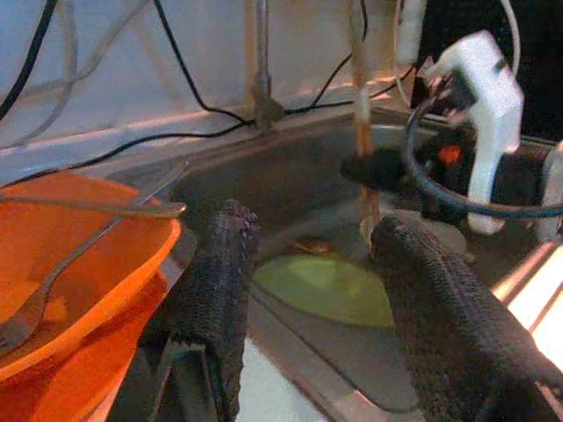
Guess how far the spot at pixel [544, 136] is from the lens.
571mm

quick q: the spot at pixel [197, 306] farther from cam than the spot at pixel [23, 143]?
no

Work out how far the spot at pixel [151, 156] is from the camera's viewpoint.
479mm

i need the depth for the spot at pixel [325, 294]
490mm

